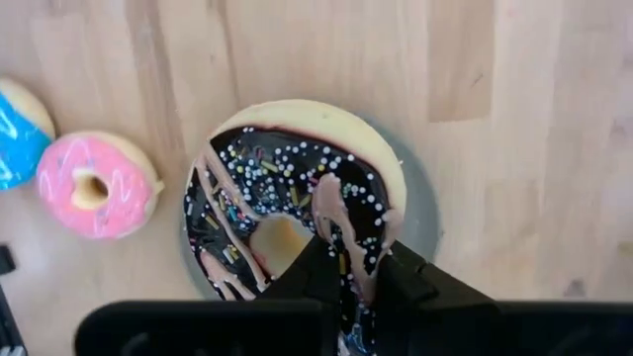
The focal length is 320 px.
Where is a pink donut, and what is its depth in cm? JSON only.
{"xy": [100, 184], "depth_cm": 24.6}
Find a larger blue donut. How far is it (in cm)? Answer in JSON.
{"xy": [25, 141], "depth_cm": 22.2}
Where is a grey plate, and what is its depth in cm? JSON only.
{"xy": [420, 235], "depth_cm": 26.7}
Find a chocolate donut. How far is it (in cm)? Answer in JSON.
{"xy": [295, 161], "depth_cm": 8.2}
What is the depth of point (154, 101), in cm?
24.1
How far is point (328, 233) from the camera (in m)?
0.08
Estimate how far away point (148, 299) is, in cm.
28.7
